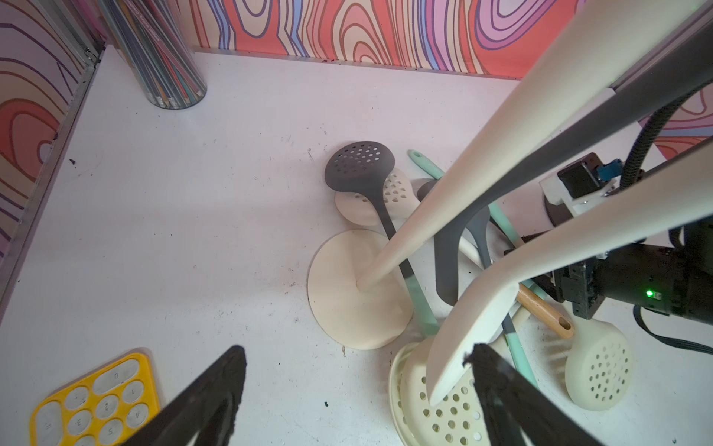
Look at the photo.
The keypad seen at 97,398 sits 221 mm from the camera.
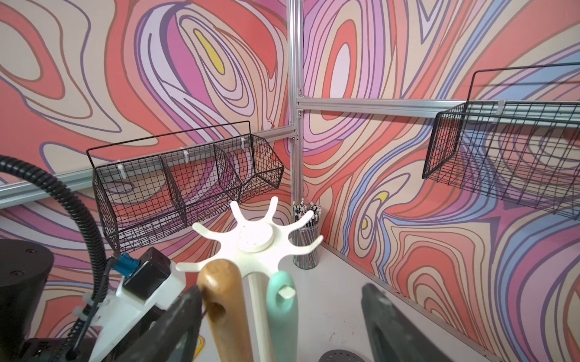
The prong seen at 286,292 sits 115 mm from the camera.
